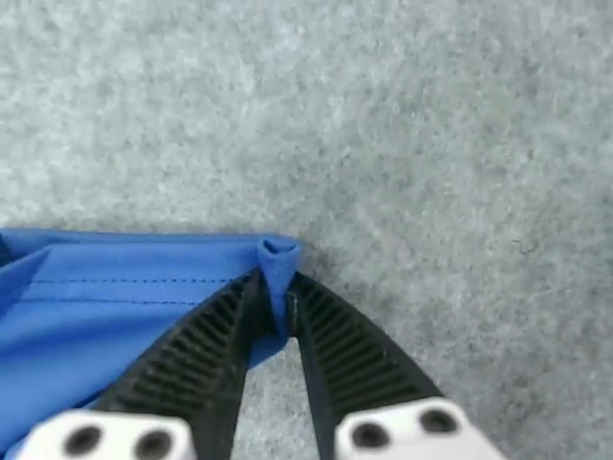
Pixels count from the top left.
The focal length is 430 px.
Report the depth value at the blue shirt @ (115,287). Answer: The camera is 118 mm from the blue shirt @ (115,287).
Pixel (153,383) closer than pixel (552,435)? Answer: yes
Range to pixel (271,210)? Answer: I'd estimate 119 mm.
